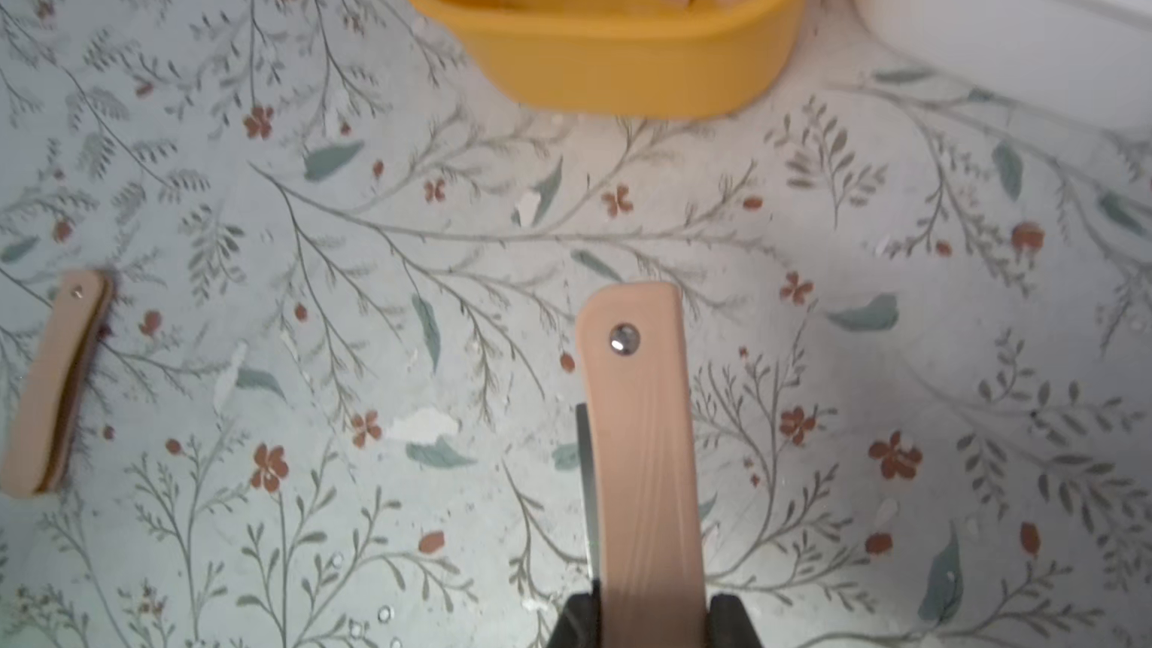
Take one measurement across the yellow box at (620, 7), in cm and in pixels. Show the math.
Real size ~ 13.4 cm
Endpoints: (415, 7), (803, 7)
Size in the image = 803 - 415 = 388 px
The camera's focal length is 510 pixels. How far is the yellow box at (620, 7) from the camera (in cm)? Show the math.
Distance from the camera = focal length * real size / size in the image = 510 * 13.4 / 388 = 17.6 cm
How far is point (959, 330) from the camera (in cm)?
19.1
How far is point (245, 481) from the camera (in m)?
0.221
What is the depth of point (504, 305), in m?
0.221
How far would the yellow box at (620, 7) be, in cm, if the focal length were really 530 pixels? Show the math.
Distance from the camera = focal length * real size / size in the image = 530 * 13.4 / 388 = 18.3 cm
